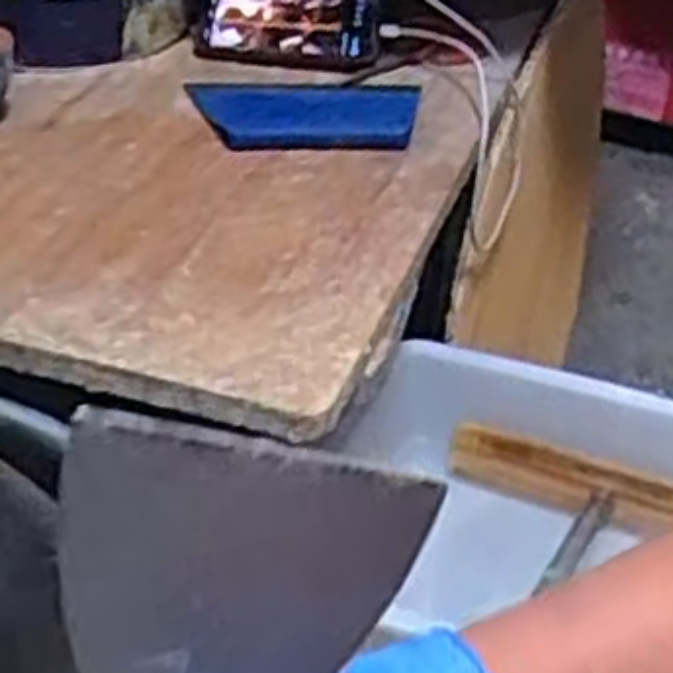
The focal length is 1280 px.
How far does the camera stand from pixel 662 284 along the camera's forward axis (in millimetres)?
1860

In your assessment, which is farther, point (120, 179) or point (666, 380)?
point (666, 380)

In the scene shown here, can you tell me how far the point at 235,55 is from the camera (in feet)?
3.616

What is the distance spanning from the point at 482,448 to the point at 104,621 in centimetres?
66.3

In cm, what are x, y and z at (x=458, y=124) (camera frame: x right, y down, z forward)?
(9.7, -16.8, 99.8)

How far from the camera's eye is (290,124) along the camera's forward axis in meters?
0.997

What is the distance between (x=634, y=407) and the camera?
94.9 cm

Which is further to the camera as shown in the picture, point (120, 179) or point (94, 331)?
point (120, 179)

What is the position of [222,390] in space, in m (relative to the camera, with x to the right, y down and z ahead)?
(-0.064, 0.029, 0.725)

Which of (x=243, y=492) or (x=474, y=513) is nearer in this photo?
(x=243, y=492)

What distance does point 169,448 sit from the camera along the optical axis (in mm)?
325

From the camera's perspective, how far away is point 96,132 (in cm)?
99.1

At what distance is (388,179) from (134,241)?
204 millimetres

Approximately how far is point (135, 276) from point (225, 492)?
494mm

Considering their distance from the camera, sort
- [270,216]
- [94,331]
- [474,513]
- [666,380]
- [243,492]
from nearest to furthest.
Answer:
[243,492], [94,331], [270,216], [474,513], [666,380]

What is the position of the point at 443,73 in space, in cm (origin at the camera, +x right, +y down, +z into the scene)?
(9.3, -23.0, 109.6)

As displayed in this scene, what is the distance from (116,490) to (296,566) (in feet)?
0.178

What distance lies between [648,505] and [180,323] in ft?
1.268

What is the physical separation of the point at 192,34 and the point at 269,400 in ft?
1.637

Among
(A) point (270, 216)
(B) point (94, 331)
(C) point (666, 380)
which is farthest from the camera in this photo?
(C) point (666, 380)

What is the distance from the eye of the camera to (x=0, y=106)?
995 mm

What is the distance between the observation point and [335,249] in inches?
33.66

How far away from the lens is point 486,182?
105.7cm
